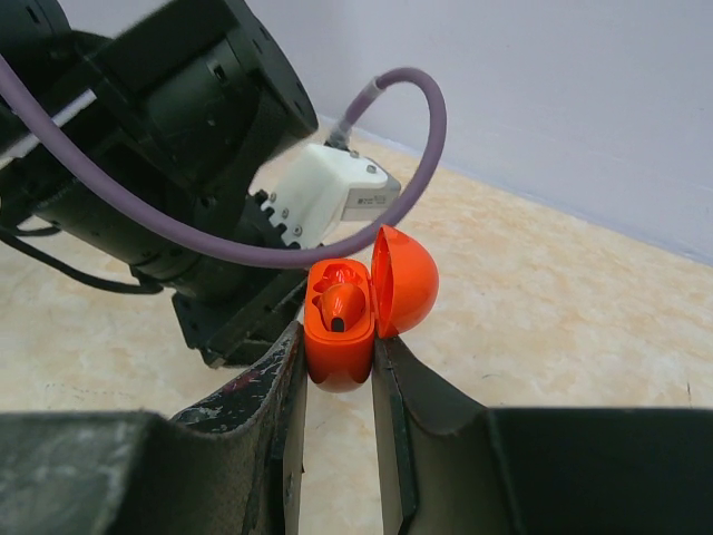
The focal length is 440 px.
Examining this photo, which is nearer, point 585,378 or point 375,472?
point 375,472

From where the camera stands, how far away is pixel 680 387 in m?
0.376

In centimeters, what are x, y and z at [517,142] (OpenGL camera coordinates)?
(22.9, 18.4, -61.8)

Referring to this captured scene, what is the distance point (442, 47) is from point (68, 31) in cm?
54.6

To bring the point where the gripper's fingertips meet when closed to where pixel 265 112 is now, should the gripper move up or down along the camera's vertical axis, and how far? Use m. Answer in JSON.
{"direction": "up", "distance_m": 0.082}

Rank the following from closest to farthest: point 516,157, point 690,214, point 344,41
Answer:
point 690,214 → point 516,157 → point 344,41

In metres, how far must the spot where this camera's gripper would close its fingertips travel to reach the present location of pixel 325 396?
0.207

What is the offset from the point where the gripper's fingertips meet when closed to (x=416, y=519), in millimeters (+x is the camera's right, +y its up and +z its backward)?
(13, -19, 81)

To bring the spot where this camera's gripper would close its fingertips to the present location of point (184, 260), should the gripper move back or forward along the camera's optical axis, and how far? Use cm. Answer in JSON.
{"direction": "forward", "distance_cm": 6.4}

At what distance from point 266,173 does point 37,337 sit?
356 mm

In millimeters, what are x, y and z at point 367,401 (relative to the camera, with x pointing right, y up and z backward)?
(8, -102, -339)

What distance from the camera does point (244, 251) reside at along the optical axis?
6.32 inches

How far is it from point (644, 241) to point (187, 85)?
0.596 m

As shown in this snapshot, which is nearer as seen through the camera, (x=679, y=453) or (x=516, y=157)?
(x=679, y=453)

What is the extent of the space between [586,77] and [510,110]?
0.102 meters

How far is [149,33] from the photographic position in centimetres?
15.6

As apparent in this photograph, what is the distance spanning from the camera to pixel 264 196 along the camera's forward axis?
28.2cm

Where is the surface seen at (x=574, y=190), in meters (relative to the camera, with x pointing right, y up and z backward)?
(0.301, 0.112, -0.599)

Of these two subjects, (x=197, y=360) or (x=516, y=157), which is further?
(x=516, y=157)

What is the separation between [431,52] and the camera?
2.084 ft

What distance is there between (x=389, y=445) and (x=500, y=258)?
455 millimetres

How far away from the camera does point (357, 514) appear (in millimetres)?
273

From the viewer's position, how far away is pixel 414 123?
706 mm

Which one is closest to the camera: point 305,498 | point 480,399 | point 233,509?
point 233,509

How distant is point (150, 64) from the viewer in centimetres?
16.0

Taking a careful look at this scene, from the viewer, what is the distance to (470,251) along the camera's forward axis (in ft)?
1.686

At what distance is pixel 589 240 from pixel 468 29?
1.067 ft
